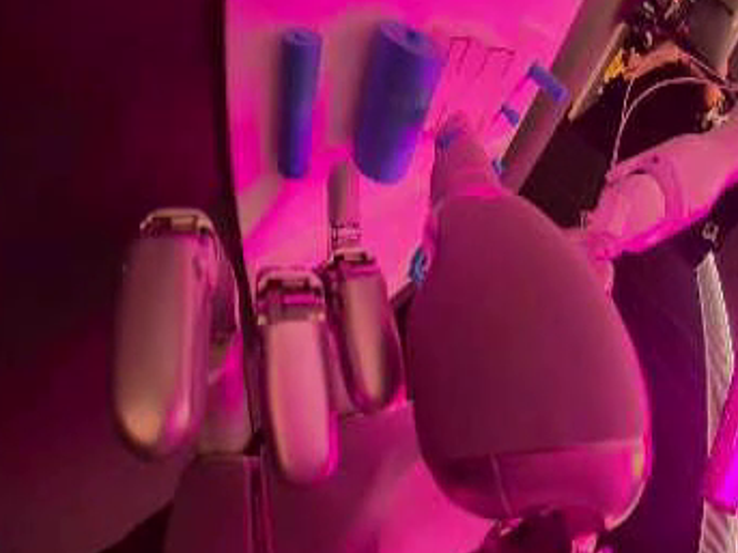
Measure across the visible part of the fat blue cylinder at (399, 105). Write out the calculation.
Real size ~ 3.1 cm
Endpoints: (362, 93), (425, 114)
Apparent size = sqrt((425 - 362)**2 + (114 - 93)**2) = 66 px
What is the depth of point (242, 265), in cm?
14.9
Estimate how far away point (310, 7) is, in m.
0.09
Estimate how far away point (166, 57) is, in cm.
6.6
